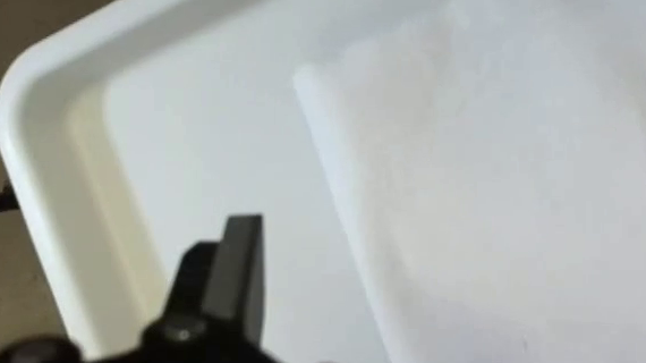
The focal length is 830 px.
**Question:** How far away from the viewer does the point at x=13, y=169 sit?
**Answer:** approx. 12.6 inches

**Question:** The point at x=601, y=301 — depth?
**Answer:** approx. 10.9 inches

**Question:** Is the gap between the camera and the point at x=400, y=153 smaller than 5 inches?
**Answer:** no

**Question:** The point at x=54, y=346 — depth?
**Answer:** approx. 4.4 inches

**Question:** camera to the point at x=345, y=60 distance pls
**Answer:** approx. 11.8 inches

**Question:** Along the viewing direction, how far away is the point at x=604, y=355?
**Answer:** approx. 10.9 inches

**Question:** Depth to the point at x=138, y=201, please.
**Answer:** approx. 13.1 inches

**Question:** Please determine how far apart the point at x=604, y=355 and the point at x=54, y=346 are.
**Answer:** approx. 8.4 inches

